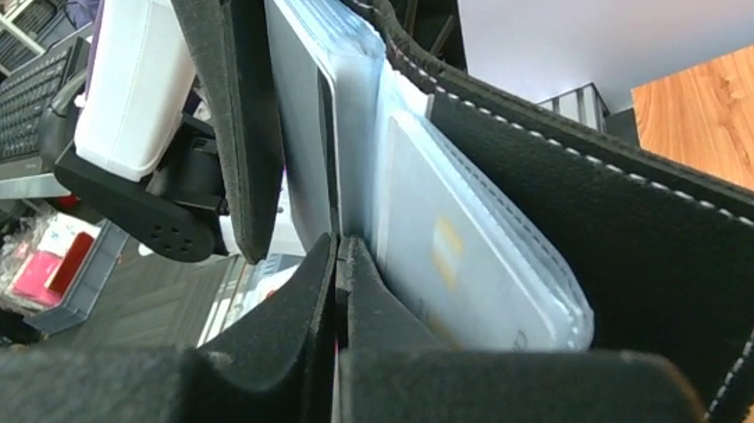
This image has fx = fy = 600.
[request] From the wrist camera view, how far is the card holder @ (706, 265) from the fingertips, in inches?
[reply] 3.6
